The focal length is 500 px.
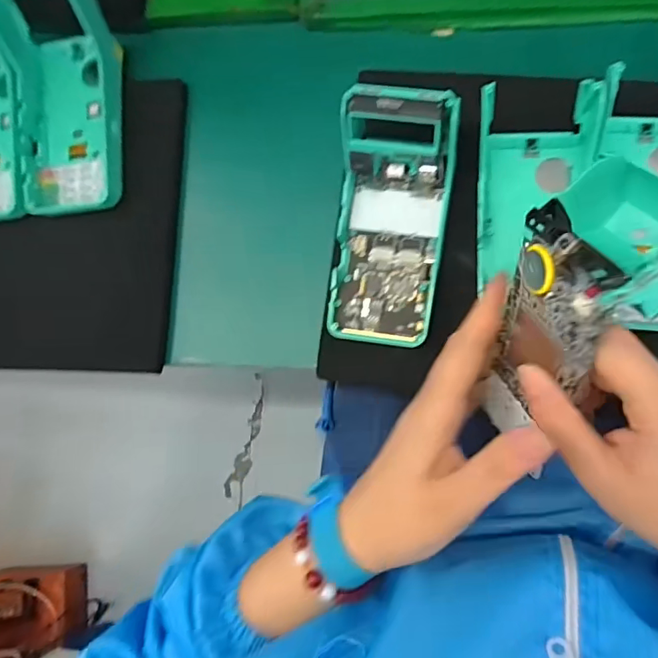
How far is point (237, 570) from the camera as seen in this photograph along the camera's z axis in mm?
327

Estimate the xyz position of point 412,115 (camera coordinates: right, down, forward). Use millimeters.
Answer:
(56, -138, 317)

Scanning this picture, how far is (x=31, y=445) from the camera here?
1481 mm

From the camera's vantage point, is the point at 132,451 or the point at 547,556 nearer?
the point at 547,556

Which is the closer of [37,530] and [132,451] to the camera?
[37,530]

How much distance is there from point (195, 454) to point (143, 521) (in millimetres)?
236

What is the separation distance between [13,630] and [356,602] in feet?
3.964

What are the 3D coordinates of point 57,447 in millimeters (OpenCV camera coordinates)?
(-732, 331, 1517)

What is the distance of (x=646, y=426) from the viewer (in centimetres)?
20.2

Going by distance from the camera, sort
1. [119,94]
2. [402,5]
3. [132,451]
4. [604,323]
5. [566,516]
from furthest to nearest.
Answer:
[132,451] → [119,94] → [402,5] → [566,516] → [604,323]

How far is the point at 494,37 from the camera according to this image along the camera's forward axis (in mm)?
385

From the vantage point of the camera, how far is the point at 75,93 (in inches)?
18.41

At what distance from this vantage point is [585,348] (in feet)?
0.703

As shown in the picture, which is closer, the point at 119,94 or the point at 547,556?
the point at 547,556

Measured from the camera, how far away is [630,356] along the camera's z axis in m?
0.205

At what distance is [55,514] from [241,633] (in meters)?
1.420

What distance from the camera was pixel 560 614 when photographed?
22.2cm

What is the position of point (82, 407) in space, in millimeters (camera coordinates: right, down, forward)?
(-691, 229, 1569)

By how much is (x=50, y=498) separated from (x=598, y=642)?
157.9cm

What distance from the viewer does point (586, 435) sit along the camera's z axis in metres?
0.225

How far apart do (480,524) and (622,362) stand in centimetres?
19.3

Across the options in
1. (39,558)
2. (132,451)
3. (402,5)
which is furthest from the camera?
(132,451)

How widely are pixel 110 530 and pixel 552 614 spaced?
5.208 ft
